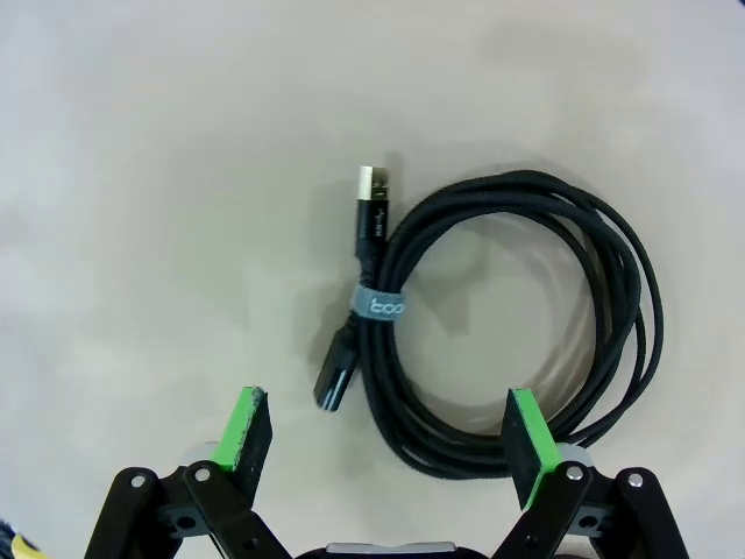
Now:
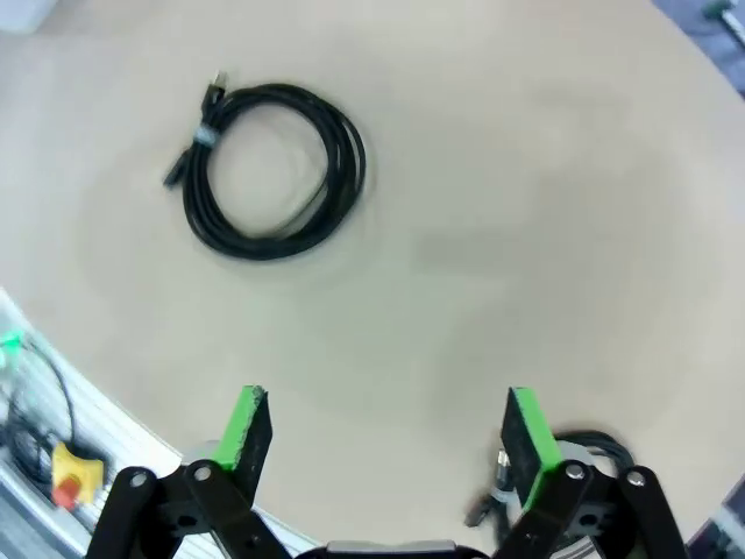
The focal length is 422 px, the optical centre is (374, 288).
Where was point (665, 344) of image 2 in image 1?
[661, 433]
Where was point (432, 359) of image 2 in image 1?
[288, 504]
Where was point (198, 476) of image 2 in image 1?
on the gripper
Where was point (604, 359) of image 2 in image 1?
hidden
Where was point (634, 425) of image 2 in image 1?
hidden
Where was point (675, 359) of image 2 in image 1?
[677, 446]
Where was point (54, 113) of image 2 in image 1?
out of view
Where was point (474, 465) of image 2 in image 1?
out of view
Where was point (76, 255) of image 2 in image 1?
out of view
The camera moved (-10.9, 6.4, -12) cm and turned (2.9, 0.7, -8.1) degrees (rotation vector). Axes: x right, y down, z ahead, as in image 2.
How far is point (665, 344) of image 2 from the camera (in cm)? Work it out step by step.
Same point in image 1: (661, 433)
Lens distortion: too large to triangulate
Estimated depth ≈ 30.6 cm
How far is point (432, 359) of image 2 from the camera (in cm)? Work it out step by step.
Same point in image 1: (288, 504)
Lens distortion: too large to triangulate
Estimated depth ≈ 31.6 cm
